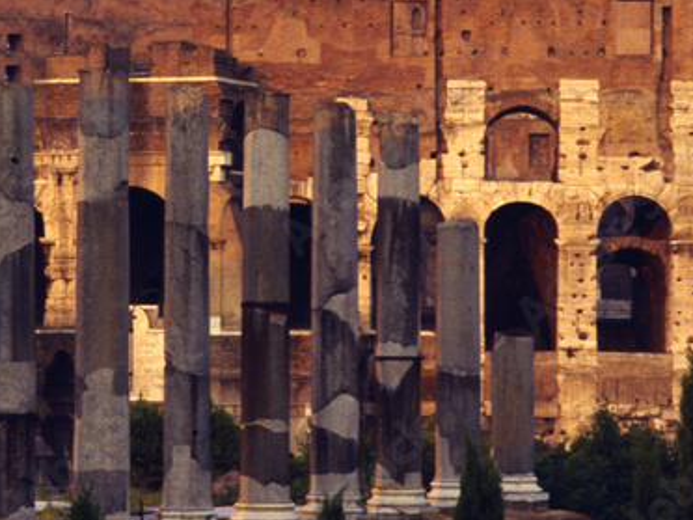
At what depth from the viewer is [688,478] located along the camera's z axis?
20.4 m

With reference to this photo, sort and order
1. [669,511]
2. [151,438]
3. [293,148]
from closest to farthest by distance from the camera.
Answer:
1. [669,511]
2. [151,438]
3. [293,148]

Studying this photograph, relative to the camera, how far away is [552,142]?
4390 centimetres

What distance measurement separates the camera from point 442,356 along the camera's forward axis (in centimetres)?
2806

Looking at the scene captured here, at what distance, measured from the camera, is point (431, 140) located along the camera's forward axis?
40460mm

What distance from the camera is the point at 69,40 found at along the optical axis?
4259 cm

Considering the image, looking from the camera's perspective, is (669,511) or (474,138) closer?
(669,511)

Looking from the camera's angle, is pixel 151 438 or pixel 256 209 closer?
pixel 256 209

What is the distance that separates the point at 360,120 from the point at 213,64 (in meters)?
3.14

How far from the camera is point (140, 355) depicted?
3596 cm

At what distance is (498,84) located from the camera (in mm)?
40384

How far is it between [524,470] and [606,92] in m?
12.3

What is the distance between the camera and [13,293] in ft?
66.7

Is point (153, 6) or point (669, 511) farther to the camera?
point (153, 6)

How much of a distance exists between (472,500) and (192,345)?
3401mm

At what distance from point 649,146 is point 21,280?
21768 millimetres

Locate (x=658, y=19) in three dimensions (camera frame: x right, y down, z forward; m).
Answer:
(5.08, -3.92, 40.50)

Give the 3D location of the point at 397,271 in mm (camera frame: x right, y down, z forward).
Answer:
(551, 120, 26735)

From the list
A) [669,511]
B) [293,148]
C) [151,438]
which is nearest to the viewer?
[669,511]

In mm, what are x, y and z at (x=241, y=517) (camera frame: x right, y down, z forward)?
(-996, 2429, 23323)

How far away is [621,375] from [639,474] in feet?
67.1

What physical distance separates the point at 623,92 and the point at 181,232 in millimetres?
19225

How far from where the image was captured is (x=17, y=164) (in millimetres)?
20318
